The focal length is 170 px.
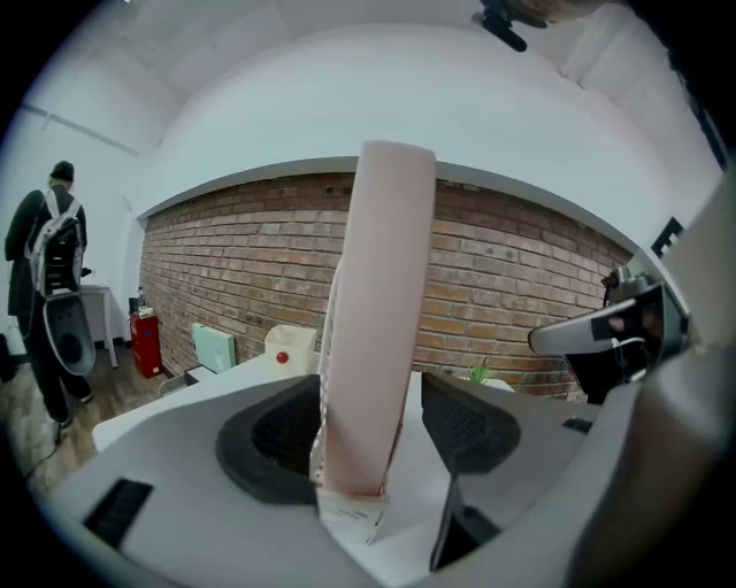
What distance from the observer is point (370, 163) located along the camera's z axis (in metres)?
0.068

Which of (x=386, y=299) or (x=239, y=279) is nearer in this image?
(x=386, y=299)

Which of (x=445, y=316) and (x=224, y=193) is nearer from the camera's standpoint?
(x=445, y=316)

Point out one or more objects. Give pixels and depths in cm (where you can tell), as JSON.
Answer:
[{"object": "person", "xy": [22, 260]}, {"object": "folder", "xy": [375, 323], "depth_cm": 7.0}]

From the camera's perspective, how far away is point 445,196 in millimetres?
575

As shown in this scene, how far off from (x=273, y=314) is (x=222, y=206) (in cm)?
70.7

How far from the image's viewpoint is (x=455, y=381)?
0.227 feet

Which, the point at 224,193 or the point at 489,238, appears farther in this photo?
the point at 224,193

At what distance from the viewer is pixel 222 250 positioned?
722 mm

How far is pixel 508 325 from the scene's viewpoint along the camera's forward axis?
21.61 inches

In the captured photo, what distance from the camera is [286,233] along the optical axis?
0.666 metres

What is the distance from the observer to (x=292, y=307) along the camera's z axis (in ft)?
2.170

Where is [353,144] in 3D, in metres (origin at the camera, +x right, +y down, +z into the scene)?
(-0.062, -0.503, 0.479)

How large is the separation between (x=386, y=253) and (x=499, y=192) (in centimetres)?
78.5

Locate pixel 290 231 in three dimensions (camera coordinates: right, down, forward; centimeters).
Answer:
(-34.1, -25.6, 66.3)

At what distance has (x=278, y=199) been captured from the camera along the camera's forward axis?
0.672 metres

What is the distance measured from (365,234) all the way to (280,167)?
0.759 m

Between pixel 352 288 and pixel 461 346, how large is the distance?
0.636 meters
